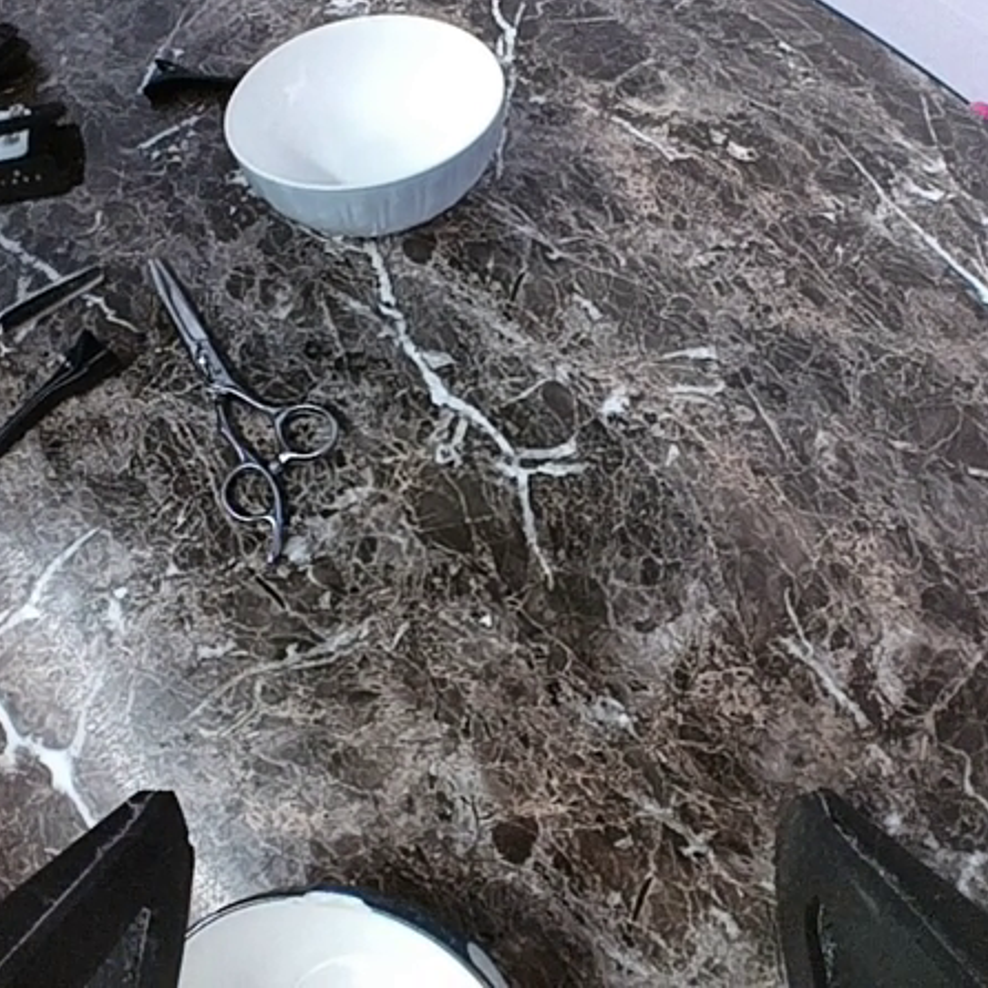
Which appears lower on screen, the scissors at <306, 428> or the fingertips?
The fingertips.
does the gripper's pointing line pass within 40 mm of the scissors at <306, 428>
No.
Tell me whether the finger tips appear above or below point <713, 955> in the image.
Above.
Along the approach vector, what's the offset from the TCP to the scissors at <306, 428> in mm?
216 mm.
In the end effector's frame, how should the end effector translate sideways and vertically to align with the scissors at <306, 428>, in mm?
72 mm left / 32 mm down.
